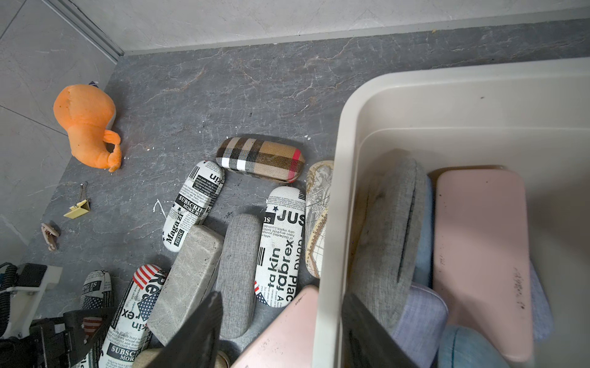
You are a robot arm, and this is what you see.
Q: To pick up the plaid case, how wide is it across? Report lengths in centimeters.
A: 5.9 centimeters.
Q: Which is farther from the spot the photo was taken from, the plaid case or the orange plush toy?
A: The orange plush toy.
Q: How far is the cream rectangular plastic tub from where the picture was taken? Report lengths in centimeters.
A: 16.3 centimeters.
